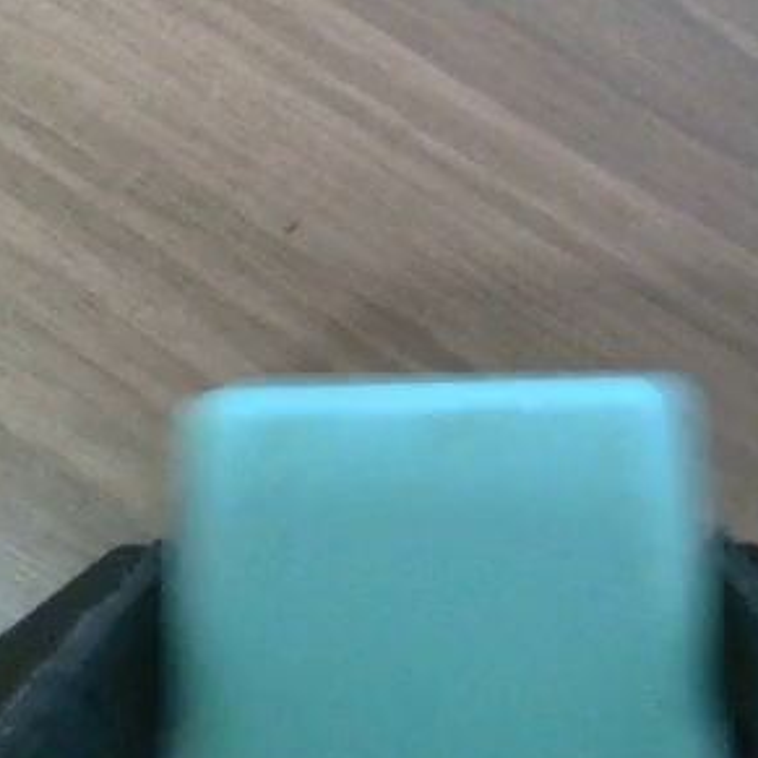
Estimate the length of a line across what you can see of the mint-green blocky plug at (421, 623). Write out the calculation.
Physical size ≈ 4.6 cm
Opposite edges: (173, 623), (715, 623)
Size in pixels = 715 − 173 = 542 px
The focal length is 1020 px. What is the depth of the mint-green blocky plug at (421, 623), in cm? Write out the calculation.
Distance = focal length × physical size / size in pixels = 1020 × 4.6 / 542 = 8.7 cm
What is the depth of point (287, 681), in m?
0.080
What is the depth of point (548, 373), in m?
0.104
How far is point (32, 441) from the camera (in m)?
0.099
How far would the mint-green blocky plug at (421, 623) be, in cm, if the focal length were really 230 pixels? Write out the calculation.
Distance = focal length × physical size / size in pixels = 230 × 4.6 / 542 = 2.0 cm
